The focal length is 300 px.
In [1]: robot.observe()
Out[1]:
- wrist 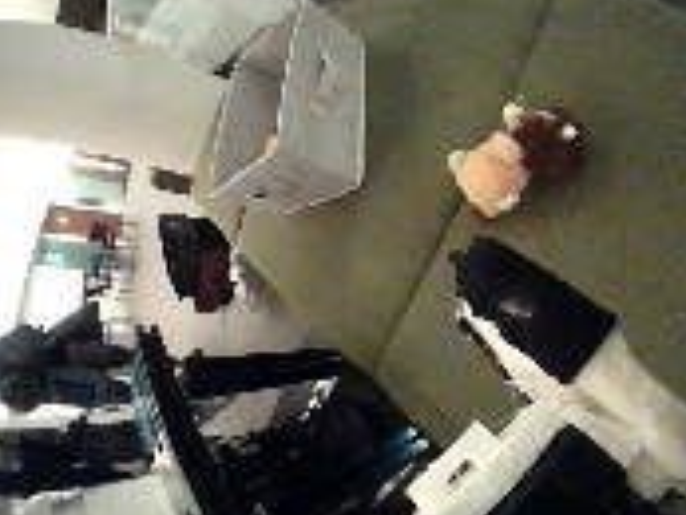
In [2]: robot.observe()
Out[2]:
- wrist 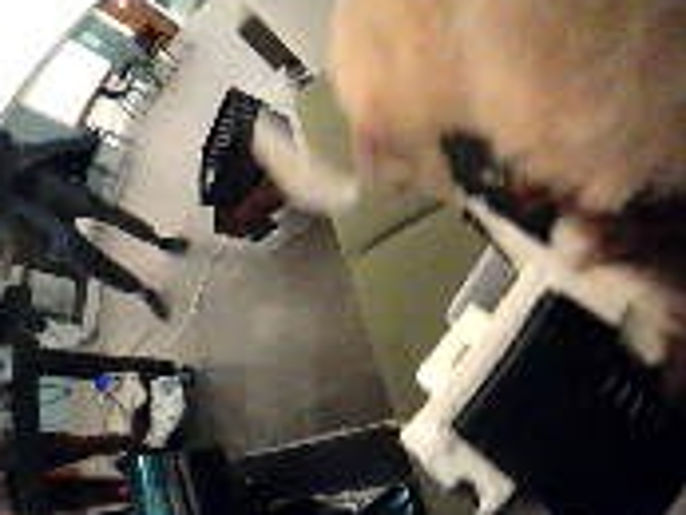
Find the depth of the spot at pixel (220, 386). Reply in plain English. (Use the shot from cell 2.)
Depth: 130 centimetres.
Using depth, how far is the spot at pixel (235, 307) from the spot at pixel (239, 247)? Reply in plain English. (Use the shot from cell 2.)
About 31 centimetres apart.
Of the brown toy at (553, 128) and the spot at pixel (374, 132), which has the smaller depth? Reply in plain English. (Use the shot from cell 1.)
The nearer one is the brown toy at (553, 128).
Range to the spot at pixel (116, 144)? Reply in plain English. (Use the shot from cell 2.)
I'd say 446 centimetres.
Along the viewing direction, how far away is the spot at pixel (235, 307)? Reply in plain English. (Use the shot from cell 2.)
It's roughly 140 centimetres from the lens.
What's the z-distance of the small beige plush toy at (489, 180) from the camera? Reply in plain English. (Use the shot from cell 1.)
I'd estimate 29 centimetres.
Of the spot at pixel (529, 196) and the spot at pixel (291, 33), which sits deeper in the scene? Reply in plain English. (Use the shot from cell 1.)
The spot at pixel (291, 33).
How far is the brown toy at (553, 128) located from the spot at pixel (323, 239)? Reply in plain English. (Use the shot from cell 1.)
It's about 41 centimetres.
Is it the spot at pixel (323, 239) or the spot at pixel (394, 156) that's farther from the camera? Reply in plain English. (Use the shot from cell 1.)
I think the spot at pixel (323, 239).
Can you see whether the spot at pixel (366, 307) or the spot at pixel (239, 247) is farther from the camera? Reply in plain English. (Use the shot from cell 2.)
My answer is the spot at pixel (239, 247).
